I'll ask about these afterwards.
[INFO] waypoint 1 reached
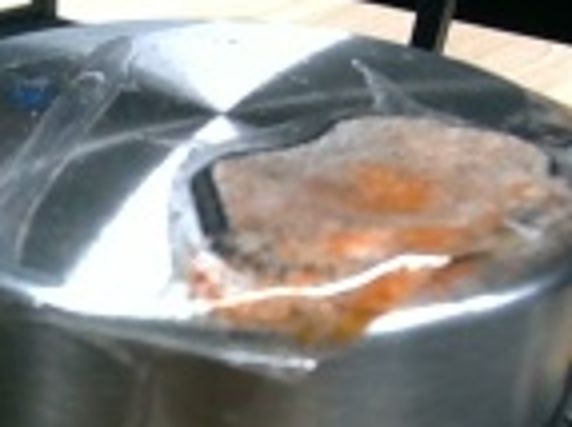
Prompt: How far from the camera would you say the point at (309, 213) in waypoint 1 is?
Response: ~6.2 centimetres.

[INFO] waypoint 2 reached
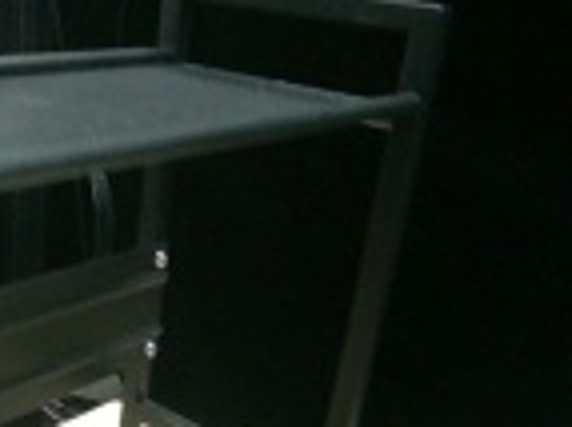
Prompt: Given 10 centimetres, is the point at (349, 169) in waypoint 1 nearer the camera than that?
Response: Yes.

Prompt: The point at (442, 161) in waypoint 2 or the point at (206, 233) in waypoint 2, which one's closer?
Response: The point at (442, 161) in waypoint 2.

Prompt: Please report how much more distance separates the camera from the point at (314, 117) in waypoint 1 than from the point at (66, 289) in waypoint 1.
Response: ~2.5 centimetres.

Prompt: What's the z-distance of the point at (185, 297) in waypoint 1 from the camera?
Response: ~5.2 centimetres.

